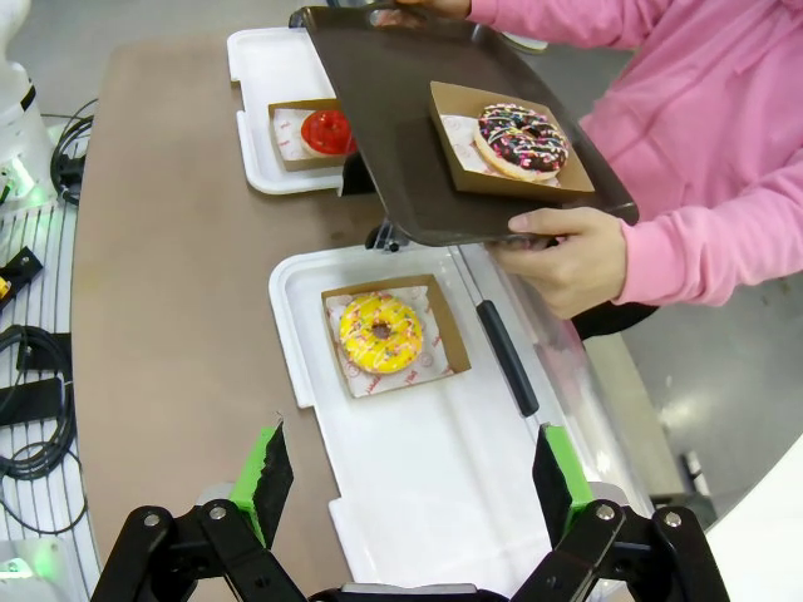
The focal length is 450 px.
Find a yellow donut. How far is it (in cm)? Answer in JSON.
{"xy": [380, 329], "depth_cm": 49.9}
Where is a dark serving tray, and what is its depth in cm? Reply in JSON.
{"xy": [380, 68], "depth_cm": 45.8}
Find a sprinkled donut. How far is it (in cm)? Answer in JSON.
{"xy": [517, 138], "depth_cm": 39.2}
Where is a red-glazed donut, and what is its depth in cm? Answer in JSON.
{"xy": [324, 131], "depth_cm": 62.9}
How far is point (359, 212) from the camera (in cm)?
61.4
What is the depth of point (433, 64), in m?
0.488
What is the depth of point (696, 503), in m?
1.084
